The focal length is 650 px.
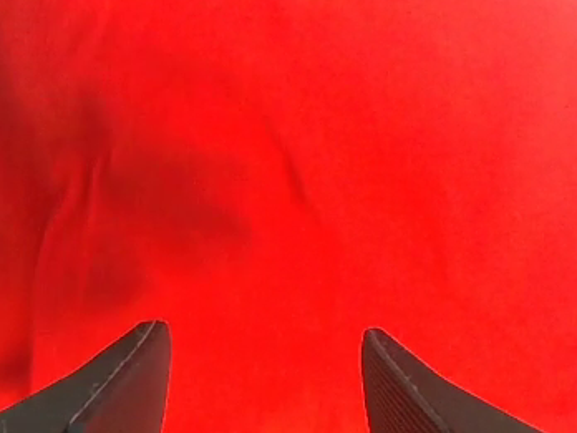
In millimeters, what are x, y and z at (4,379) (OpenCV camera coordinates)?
(-76, 43, 168)

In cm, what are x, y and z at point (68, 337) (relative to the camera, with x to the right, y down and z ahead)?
(-5.8, 3.2, 16.9)

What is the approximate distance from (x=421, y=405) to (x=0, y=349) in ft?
0.392

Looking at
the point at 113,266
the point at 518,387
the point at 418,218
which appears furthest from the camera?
the point at 518,387

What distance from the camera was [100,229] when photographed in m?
0.165

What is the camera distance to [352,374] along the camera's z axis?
0.201 metres

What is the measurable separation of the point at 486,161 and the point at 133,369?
0.390ft

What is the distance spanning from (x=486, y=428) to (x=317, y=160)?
0.314 ft

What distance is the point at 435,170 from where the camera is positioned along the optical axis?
0.182 metres

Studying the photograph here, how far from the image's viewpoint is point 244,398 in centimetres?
19.2

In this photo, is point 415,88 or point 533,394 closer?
point 415,88

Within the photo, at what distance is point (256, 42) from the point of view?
0.500 ft

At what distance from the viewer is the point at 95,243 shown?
165mm

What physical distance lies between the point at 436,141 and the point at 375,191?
2.1 cm

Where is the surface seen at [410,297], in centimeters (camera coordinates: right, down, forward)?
(3.7, 2.5, 19.7)

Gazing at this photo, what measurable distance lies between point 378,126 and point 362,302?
0.176ft

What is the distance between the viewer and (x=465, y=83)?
17.3 cm

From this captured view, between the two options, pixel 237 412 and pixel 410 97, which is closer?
pixel 410 97

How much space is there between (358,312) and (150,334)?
79 millimetres

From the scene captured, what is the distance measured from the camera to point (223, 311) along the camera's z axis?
0.587 feet

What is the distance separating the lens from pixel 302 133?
16.5 cm

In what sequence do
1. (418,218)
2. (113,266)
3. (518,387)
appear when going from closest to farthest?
(113,266) < (418,218) < (518,387)

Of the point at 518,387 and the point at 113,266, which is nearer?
the point at 113,266
